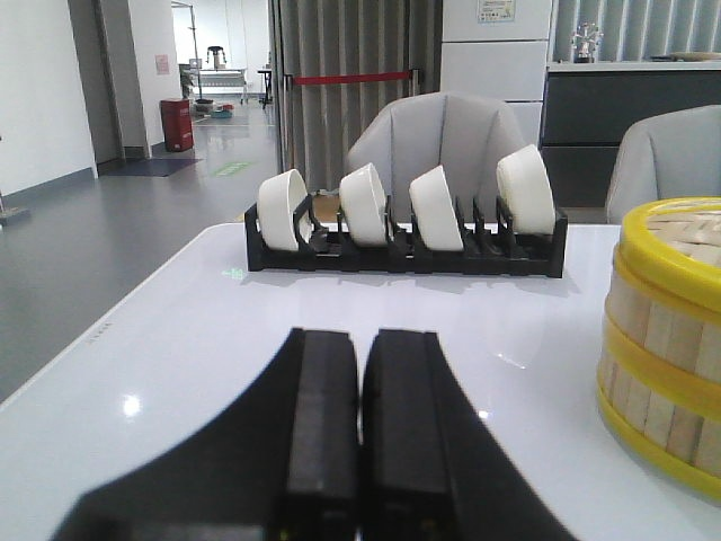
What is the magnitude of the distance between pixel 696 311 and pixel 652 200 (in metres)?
0.76

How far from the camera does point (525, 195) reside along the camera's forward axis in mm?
680

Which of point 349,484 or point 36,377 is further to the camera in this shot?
point 36,377

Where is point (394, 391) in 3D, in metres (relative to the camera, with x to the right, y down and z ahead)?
(0.006, 0.024, 0.092)

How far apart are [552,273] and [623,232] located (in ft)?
0.96

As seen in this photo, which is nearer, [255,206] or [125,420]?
[125,420]

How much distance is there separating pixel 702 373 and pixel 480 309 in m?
0.28

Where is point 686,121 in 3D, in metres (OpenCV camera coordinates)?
(0.616, -0.236, 1.055)

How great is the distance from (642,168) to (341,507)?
1084 mm

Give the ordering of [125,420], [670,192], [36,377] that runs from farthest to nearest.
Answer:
[670,192] > [36,377] > [125,420]

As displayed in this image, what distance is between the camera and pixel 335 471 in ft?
0.25

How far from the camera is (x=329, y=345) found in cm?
10.6

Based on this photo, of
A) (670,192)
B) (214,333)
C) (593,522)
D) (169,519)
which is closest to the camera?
(169,519)

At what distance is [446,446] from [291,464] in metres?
0.02

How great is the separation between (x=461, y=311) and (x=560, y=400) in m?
0.17

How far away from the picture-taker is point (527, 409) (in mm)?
440

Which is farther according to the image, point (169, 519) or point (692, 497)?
point (692, 497)

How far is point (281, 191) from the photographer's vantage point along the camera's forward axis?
0.71 m

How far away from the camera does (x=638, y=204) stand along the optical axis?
977mm

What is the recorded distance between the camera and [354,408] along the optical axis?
0.292 feet

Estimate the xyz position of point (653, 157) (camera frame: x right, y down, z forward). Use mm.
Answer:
(538, -163, 1024)

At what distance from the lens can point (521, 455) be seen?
39.0 centimetres

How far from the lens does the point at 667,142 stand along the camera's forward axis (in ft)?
3.39
